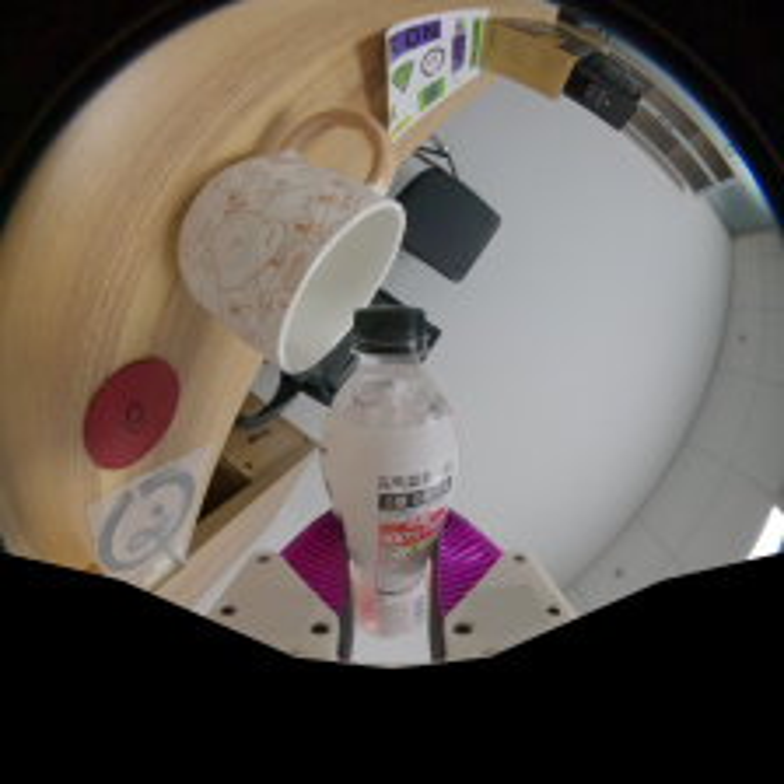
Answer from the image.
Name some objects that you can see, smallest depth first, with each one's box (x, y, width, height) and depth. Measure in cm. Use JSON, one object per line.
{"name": "white patterned mug", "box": [178, 108, 228, 266], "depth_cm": 8.6}
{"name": "black office chair", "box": [234, 290, 207, 140], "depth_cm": 85.8}
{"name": "black office chair", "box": [396, 136, 104, 148], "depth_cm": 101.7}

